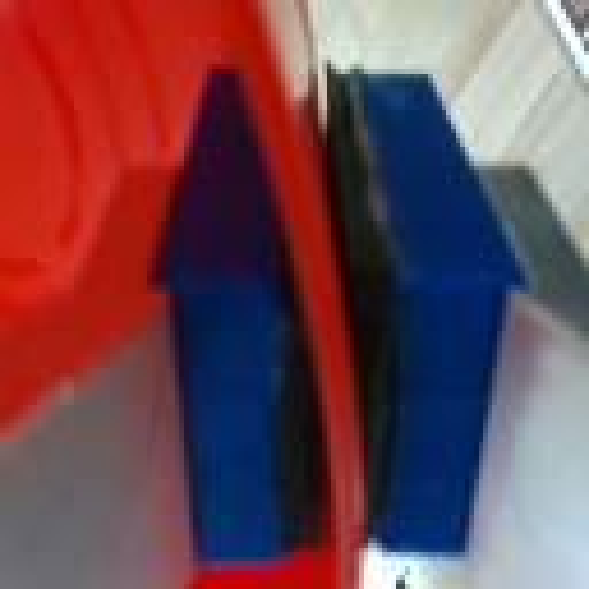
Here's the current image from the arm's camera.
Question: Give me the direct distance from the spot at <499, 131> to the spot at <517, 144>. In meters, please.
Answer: 0.025 m.

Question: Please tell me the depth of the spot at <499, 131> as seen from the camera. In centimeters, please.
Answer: 63.9 cm.

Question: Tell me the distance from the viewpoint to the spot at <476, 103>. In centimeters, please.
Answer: 63.1 cm.

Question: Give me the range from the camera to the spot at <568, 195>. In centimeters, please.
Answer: 66.5 cm.

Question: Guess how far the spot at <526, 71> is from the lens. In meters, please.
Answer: 0.631 m.

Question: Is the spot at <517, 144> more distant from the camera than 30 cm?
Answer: Yep.

